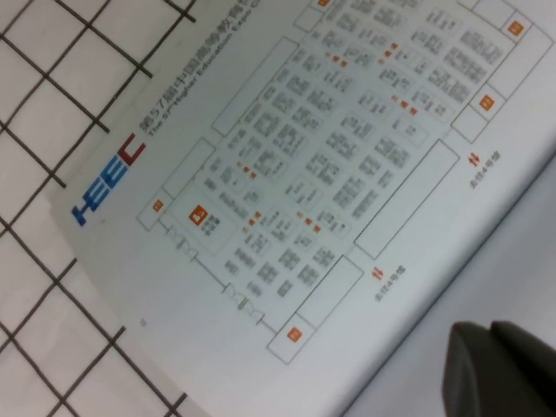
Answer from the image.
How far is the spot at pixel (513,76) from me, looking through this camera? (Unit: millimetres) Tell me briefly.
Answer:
The depth is 218 mm.
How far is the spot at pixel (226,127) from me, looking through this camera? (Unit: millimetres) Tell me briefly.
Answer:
The depth is 247 mm.
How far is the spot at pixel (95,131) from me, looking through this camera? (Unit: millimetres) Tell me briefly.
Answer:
The depth is 309 mm.
